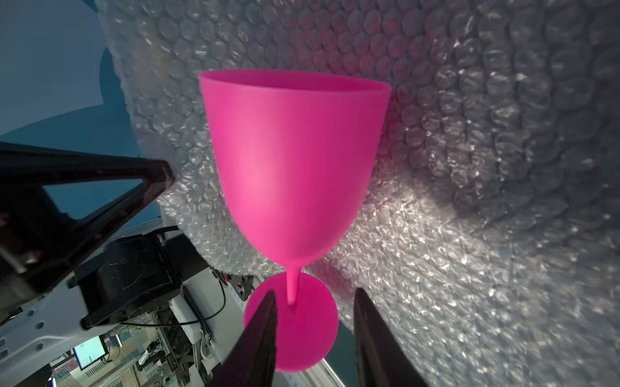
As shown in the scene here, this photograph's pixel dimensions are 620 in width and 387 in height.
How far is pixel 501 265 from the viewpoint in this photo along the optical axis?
102mm

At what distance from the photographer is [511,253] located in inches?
3.88

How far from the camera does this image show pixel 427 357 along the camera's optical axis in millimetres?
144

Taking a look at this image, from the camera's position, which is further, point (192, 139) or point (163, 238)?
point (163, 238)

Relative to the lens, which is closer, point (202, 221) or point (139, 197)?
point (139, 197)

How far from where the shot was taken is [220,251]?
6.57 inches

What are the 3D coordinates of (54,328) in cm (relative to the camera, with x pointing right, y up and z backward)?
(-23.9, -12.4, -20.4)

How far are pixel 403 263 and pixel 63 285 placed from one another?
317 millimetres

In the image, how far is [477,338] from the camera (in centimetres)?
11.9

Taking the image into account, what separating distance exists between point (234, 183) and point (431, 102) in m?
0.095

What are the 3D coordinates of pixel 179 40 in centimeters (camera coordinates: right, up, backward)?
(-6.5, 6.8, -10.8)

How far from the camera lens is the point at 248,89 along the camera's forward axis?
0.215 ft

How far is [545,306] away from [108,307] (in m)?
0.353

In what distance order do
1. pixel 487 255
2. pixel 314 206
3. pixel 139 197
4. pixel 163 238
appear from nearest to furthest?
1. pixel 314 206
2. pixel 487 255
3. pixel 139 197
4. pixel 163 238

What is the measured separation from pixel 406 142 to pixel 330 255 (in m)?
0.104

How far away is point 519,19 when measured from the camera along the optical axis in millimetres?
77

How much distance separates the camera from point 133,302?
253 mm

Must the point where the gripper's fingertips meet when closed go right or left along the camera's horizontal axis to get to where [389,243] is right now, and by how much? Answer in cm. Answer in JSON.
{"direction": "right", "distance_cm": 5.2}

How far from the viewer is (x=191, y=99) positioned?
0.120 metres

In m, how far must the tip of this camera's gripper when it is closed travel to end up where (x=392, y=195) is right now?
0.075

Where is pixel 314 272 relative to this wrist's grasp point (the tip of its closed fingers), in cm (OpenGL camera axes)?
(0.5, -2.2, -10.4)

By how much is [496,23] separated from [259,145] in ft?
0.320

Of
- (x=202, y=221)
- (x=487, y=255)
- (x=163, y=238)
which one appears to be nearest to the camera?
(x=487, y=255)

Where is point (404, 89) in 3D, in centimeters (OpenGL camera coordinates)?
(4.7, 4.5, -10.7)

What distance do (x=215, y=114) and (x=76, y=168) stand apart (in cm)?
8.8

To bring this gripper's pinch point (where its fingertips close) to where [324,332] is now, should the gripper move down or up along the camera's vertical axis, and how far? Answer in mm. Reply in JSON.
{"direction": "down", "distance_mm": 25}

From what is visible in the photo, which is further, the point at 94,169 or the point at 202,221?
the point at 202,221
